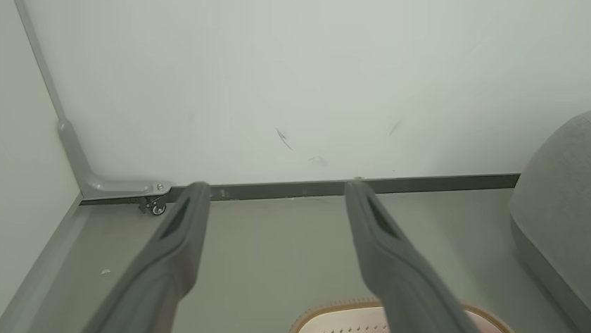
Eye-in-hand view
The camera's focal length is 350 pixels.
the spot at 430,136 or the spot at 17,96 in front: the spot at 17,96
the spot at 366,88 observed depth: 30.8 inches
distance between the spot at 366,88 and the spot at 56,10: 26.2 inches
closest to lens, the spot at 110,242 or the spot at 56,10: the spot at 56,10
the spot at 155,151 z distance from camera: 32.7 inches
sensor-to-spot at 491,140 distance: 34.6 inches
